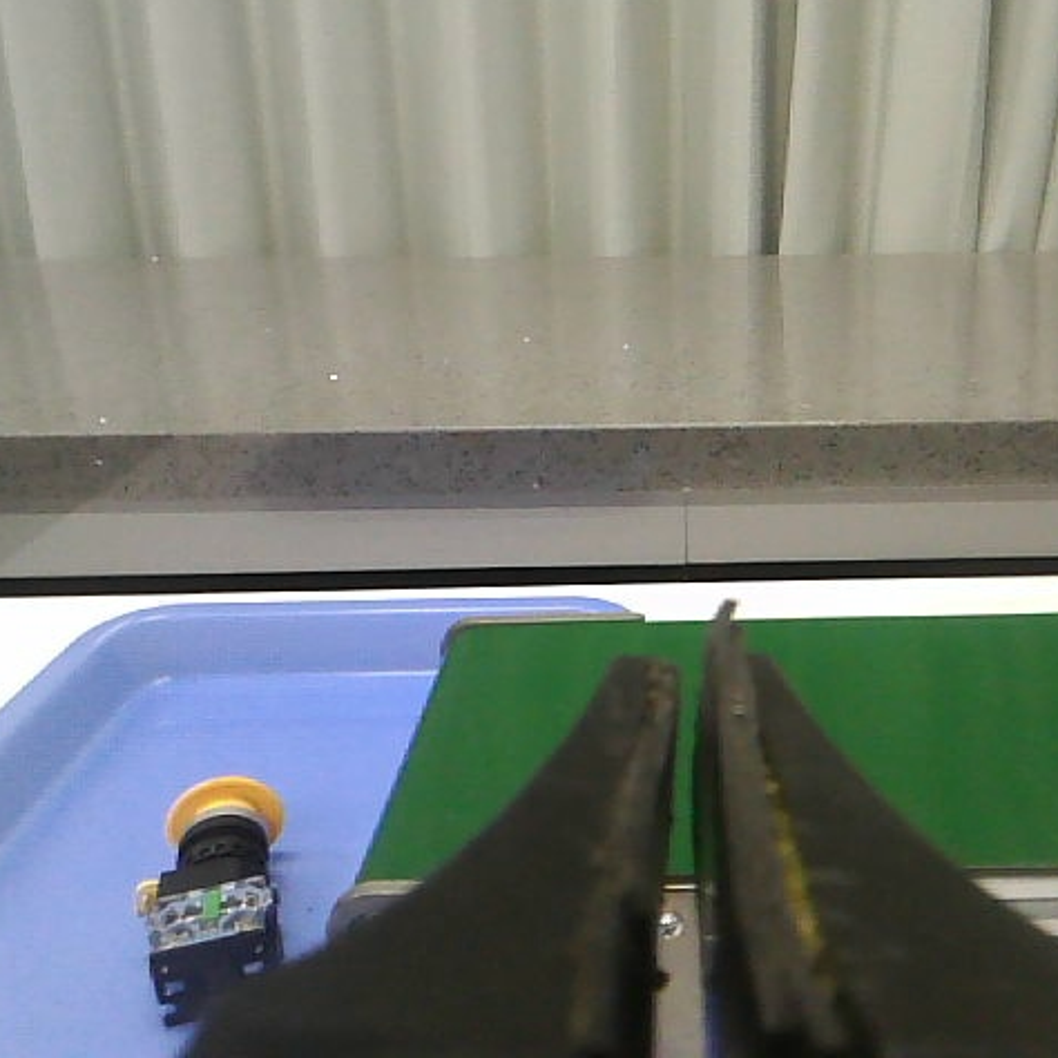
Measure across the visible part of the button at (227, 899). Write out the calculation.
Actual size ≈ 4.6 cm
Edges: (137, 898), (279, 900)
Size in pixels = √((279 - 137)² + (900 - 898)²) = 142 px
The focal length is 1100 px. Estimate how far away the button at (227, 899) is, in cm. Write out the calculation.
Depth = focal length × actual size / size in pixels = 1100 × 4.6 / 142 = 35.6 cm
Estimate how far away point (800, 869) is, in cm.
7.0
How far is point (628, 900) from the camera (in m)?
0.07
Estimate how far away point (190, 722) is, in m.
0.50
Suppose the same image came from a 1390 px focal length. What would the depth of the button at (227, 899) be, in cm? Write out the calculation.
Depth = focal length × actual size / size in pixels = 1390 × 4.6 / 142 = 45.0 cm
